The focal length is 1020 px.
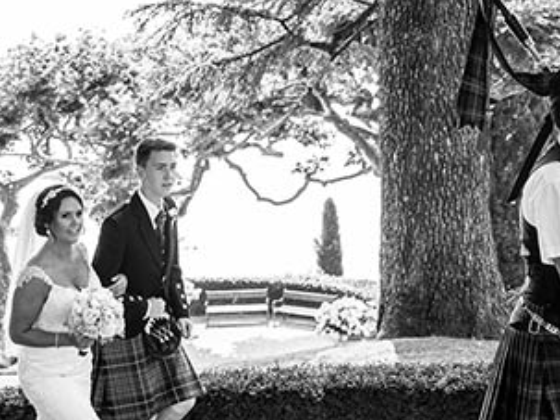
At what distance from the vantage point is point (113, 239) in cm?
629

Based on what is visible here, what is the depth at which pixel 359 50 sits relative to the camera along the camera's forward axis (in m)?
16.1

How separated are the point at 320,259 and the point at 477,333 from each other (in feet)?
72.9

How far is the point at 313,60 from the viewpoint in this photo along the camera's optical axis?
15528mm

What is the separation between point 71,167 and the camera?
24.6m

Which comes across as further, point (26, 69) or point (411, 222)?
point (26, 69)

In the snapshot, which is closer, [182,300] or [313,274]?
[182,300]

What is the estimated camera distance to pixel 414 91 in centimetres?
960

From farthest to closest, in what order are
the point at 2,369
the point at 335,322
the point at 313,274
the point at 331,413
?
the point at 313,274
the point at 2,369
the point at 335,322
the point at 331,413

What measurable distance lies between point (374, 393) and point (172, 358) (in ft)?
4.61

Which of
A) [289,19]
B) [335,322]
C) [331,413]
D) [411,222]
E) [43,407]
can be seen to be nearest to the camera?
[43,407]

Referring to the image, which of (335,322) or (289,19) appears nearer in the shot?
(335,322)

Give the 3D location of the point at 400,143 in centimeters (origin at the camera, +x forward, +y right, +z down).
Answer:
(970, 112, -63)

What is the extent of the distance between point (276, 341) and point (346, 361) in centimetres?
1263

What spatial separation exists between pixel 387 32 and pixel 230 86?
6.71 metres

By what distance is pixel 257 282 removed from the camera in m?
27.8

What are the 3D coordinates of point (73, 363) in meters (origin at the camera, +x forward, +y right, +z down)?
(5.64, -1.16, 0.86)

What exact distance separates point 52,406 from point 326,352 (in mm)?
4545

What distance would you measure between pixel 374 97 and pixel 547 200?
15.4 meters

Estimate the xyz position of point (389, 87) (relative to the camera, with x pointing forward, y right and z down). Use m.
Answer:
(9.78, 1.03, -1.16)

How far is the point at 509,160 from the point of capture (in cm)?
1951

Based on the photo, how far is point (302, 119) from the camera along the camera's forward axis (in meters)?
21.1

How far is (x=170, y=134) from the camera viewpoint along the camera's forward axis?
19613 millimetres
